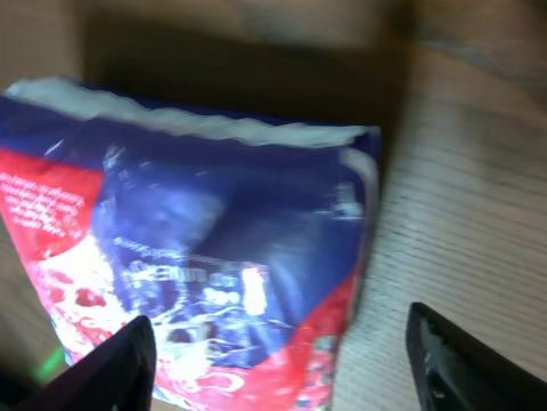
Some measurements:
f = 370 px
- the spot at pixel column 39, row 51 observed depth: 15.6 cm.
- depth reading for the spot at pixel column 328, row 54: 11.5 cm.
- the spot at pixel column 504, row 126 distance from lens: 10.8 cm.
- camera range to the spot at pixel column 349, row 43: 11.2 cm.
